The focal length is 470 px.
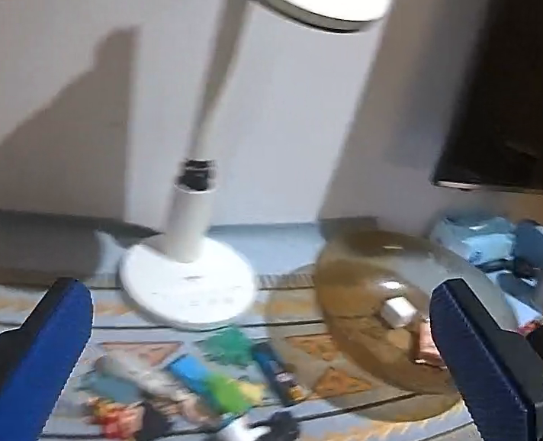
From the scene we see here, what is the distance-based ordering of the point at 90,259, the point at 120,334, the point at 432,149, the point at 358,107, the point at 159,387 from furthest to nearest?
the point at 432,149, the point at 358,107, the point at 90,259, the point at 120,334, the point at 159,387

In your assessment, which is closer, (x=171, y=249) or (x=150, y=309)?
(x=150, y=309)

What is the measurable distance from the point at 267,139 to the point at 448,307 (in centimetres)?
50.4

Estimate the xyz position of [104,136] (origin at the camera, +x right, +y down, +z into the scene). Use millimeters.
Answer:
(-196, -96, 520)

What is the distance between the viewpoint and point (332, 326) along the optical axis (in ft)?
1.50

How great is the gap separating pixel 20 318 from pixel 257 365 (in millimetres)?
249

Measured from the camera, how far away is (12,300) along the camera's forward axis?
442 mm

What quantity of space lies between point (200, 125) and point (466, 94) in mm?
325

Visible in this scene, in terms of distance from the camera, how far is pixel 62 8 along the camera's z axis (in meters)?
0.42

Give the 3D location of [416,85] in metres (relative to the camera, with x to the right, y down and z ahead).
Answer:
(0.204, -0.183, 0.614)

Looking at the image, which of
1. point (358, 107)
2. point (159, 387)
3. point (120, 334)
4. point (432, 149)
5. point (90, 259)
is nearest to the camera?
point (159, 387)

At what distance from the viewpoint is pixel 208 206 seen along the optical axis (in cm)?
53.2

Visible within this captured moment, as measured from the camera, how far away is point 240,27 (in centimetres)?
42.5

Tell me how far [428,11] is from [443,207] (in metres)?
0.34

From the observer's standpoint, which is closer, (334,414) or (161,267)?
(334,414)

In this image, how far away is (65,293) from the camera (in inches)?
4.10

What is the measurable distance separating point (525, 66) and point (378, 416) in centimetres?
46.5

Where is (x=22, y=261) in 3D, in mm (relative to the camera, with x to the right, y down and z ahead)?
(-288, 55, 492)

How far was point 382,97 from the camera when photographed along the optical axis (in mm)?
607

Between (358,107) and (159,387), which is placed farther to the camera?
(358,107)

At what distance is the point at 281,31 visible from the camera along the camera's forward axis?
51.3 cm

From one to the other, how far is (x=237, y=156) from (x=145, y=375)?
0.30 m

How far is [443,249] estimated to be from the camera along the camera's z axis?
2.052 feet
